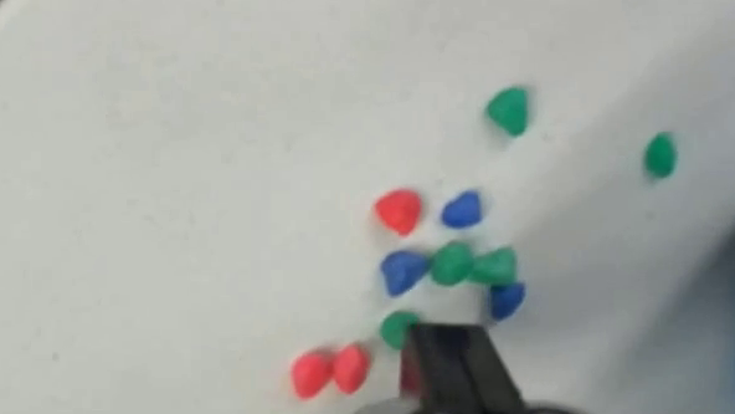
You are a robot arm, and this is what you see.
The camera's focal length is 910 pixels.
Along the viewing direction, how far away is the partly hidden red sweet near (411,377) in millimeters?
Maybe 151mm.
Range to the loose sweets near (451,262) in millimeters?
Depth: 187mm.
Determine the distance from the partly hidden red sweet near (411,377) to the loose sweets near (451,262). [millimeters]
Estimated: 41mm.
